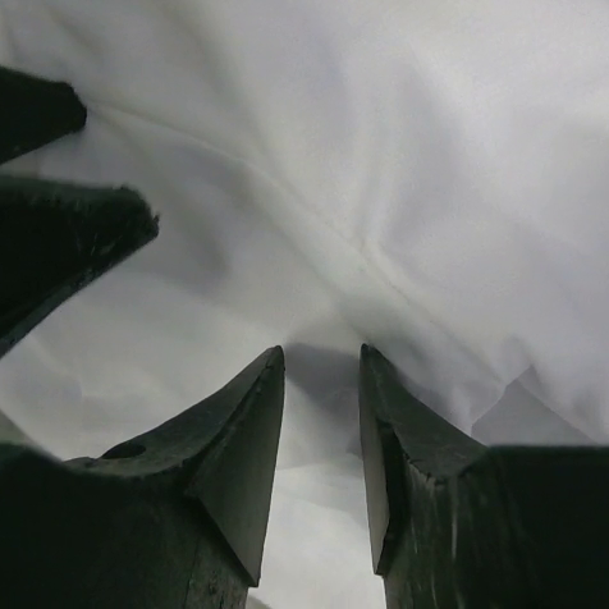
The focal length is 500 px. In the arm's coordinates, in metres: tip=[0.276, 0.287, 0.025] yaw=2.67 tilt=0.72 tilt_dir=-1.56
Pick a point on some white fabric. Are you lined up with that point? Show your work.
White fabric: pixel (482, 186)
Going straight down, the gripper lands at: (337, 347)
Gap right in the picture ≈ 0.042 m
Gap up in the picture ≈ 0.050 m
Picture right, in the arm's axes = (cos(yaw), sin(yaw)) = (cos(2.67), sin(2.67)) = (-0.891, 0.454)
Picture up, in the arm's axes = (-sin(yaw), cos(yaw)) = (-0.454, -0.891)
Move = gap right × picture right + gap up × picture up = 0.042 × (-0.891, 0.454) + 0.050 × (-0.454, -0.891) = (-0.060, -0.025) m
Goal = tip + move = (0.276, 0.287) + (-0.060, -0.025) = (0.216, 0.262) m
Length of the move = √((-0.060)² + (-0.025)²) = 0.065 m
Lined up (within 0.02 m)? 0.065 ≥ 0.02, so no
